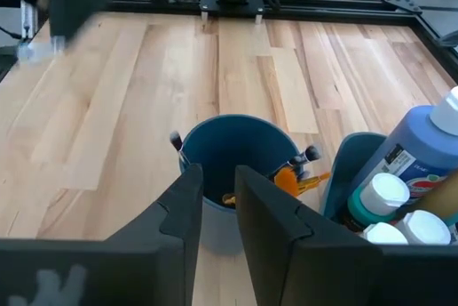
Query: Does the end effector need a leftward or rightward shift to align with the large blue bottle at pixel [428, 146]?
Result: Right, that's it.
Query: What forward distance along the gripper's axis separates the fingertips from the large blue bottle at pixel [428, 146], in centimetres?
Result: Estimated 8.8 centimetres.
